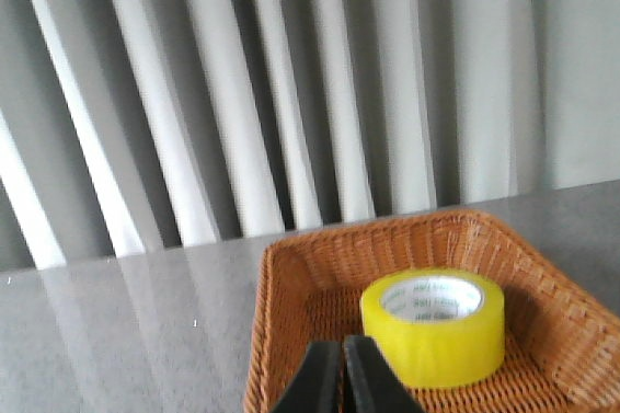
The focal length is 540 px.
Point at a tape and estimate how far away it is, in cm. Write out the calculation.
Pixel: (424, 333)
Endpoints: (364, 328), (504, 328)
Apparent size = 504 − 364 = 140 px
True size ≈ 10.6 cm
Distance = focal length × true size / apparent size = 540 × 10.6 / 140 = 40.9 cm
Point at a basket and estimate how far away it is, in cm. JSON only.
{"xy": [581, 380], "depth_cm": 36.6}
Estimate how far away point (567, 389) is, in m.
0.375
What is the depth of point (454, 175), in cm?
81.3
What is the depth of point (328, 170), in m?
0.790
